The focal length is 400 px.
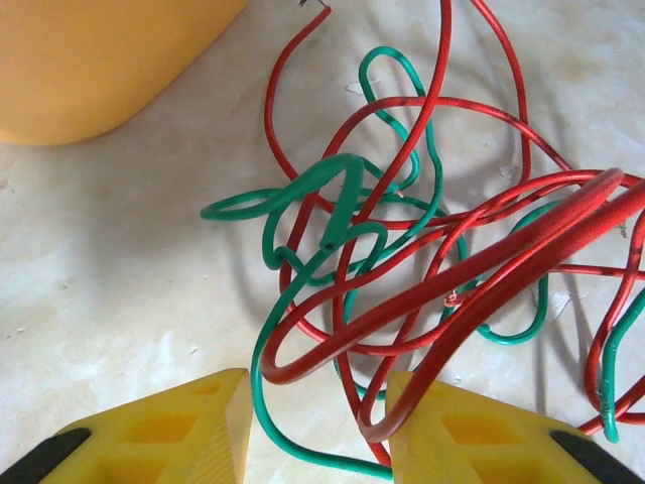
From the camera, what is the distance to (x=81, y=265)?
0.400 feet

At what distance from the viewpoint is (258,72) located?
0.534ft

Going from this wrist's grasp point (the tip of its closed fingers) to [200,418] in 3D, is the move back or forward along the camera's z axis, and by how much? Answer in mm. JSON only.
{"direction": "back", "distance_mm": 25}

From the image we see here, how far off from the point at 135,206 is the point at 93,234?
0.016 meters

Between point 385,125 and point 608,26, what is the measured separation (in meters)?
0.162

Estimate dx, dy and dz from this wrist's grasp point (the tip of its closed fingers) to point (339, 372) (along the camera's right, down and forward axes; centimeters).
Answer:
(0.6, 0.5, 2.7)

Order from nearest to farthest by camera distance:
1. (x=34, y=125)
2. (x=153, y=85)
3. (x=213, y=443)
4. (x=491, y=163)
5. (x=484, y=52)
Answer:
(x=213, y=443), (x=34, y=125), (x=153, y=85), (x=491, y=163), (x=484, y=52)

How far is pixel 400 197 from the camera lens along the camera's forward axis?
14.8 centimetres

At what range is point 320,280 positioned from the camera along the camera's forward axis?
0.131 meters

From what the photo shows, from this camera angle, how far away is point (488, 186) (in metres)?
0.162

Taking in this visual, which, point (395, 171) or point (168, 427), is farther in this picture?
point (395, 171)

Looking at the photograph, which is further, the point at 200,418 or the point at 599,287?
the point at 599,287

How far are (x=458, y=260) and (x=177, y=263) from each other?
3.89 inches

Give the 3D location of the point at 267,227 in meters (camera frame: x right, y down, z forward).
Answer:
(-0.016, -0.006, 0.128)

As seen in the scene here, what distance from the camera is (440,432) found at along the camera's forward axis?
6.4 cm

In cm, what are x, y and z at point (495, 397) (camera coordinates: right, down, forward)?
(5.9, 5.0, 13.0)

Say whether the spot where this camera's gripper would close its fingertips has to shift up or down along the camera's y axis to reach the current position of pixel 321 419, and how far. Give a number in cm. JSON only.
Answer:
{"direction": "down", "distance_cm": 1.8}

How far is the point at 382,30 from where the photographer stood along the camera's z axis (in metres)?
0.185

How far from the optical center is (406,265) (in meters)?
0.142

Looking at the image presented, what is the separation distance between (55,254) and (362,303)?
98mm

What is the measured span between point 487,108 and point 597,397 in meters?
0.119

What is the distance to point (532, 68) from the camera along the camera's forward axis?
0.195 meters

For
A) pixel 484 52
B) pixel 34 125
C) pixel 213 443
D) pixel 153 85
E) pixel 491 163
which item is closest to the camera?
pixel 213 443

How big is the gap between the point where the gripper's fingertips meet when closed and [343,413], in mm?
32

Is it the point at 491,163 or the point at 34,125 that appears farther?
the point at 491,163

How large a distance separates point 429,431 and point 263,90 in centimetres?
13.9

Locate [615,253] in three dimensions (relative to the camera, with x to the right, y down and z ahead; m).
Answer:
(0.123, 0.003, 0.161)
